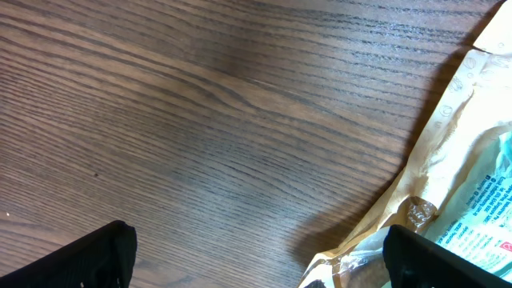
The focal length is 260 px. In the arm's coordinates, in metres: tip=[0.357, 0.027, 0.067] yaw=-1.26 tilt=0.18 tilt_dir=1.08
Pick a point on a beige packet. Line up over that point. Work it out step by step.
Beige packet: pixel (472, 115)
Going straight down, the gripper lands at: (270, 161)
Error right in the picture: about 0.101 m
Error up in the picture: about 0.036 m
Picture right, in the arm's axes = (cos(yaw), sin(yaw)) = (cos(-1.26), sin(-1.26)) = (0.306, -0.952)
Picture up, in the arm's axes = (-sin(yaw), cos(yaw)) = (0.952, 0.306)
Move = error right * picture right + error up * picture up = 0.101 * (0.306, -0.952) + 0.036 * (0.952, 0.306) = (0.065, -0.085) m
Target = tip + move = (0.357, 0.027) + (0.065, -0.085) = (0.422, -0.058) m
Length of the move = sqrt(0.065^2 + (-0.085)^2) = 0.107 m
Already lined up (within 0.02 m)? 0.107 >= 0.02, so no
